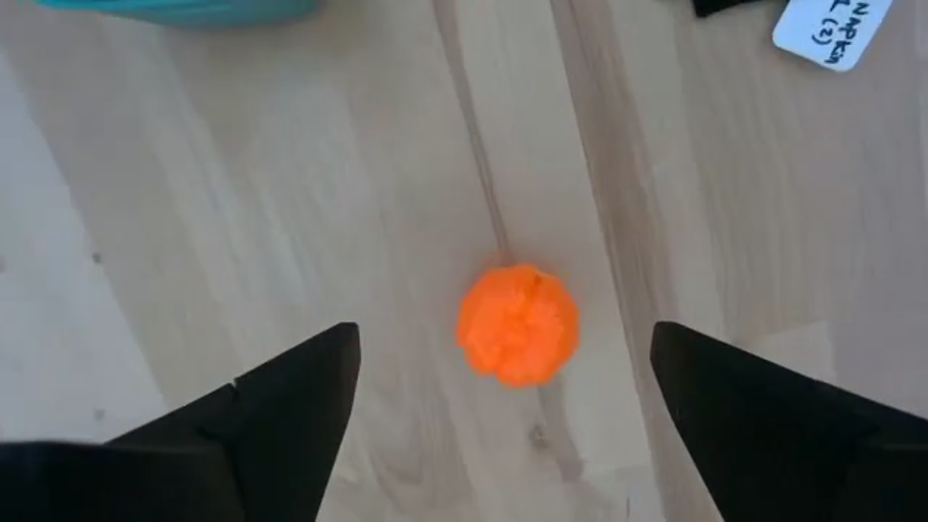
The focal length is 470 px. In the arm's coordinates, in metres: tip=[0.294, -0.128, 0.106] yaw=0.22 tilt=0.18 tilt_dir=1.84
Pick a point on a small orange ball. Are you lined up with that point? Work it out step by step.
Small orange ball: at (518, 322)
Spot straight below the gripper: (495, 276)
Offset right in the picture ≈ 0.008 m
Offset up in the picture ≈ -0.015 m
Picture right, in the arm's axes = (cos(yaw), sin(yaw)) = (cos(0.22), sin(0.22)) = (0.976, 0.218)
Picture up, in the arm's axes = (-sin(yaw), cos(yaw)) = (-0.218, 0.976)
Move = offset right * picture right + offset up * picture up = 0.008 * (0.976, 0.218) + (-0.015) * (-0.218, 0.976) = (0.011, -0.013) m
Target = tip + move = (0.294, -0.128) + (0.011, -0.013) = (0.305, -0.141) m
Distance to move = sqrt(0.011^2 + (-0.013)^2) = 0.017 m
Lined up (within 0.02 m)? 0.017 < 0.02, so yes
